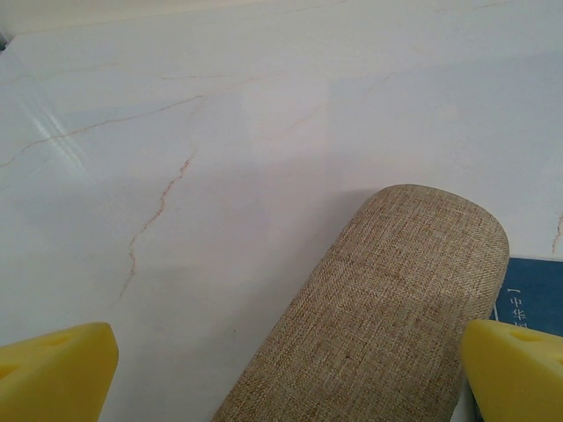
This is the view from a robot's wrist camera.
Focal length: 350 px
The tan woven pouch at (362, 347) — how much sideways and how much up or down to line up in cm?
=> 2.5 cm right / 1.7 cm down
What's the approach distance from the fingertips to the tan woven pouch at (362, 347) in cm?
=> 1.3 cm
